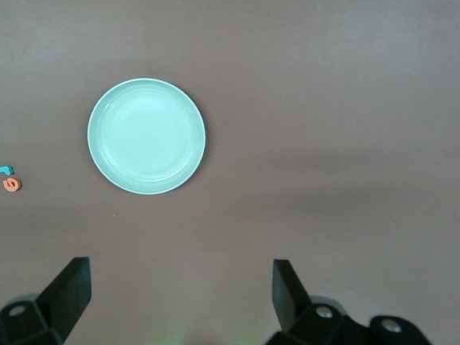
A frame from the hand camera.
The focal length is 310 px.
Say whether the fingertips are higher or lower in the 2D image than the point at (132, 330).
higher

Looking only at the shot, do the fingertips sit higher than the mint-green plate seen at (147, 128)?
no

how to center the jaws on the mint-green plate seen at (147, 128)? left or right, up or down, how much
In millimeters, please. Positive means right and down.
(-86, -59)

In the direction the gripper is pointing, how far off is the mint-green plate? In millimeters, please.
387

